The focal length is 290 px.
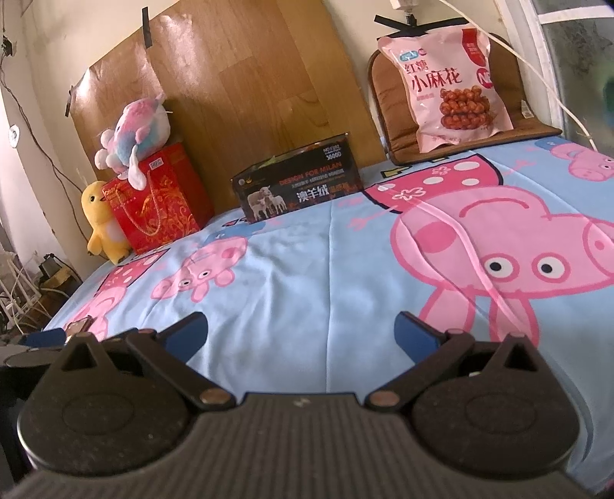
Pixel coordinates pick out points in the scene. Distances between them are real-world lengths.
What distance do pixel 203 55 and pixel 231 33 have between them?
79mm

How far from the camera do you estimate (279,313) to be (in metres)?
0.236

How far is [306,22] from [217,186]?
0.421 metres

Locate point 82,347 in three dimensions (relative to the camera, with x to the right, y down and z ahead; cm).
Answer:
(-6.8, 3.1, 6.5)

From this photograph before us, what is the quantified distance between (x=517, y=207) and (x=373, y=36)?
0.462 m

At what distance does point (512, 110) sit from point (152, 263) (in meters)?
0.824

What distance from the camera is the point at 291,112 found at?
545 mm

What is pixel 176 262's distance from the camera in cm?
44.2

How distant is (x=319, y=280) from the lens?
10.06 inches

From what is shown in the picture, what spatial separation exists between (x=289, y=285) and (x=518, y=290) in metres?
0.196

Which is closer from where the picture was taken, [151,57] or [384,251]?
[384,251]

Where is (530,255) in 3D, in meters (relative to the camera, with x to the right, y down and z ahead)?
(0.177, 0.007, 0.167)

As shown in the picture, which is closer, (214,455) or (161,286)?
(214,455)

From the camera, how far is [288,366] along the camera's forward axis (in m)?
0.183

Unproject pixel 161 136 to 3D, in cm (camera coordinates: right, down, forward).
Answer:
(-29.6, -23.5, 51.8)

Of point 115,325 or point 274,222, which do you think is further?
point 274,222

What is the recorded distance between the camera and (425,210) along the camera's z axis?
287mm

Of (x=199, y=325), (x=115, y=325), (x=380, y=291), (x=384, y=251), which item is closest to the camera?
(x=199, y=325)

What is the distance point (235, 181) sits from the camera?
1.462 feet

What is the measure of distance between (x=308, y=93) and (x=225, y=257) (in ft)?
1.223

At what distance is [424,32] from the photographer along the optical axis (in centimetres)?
42.7

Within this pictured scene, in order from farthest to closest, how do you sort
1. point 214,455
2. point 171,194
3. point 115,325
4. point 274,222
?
1. point 171,194
2. point 274,222
3. point 115,325
4. point 214,455

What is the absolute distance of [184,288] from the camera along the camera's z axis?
1.135 ft
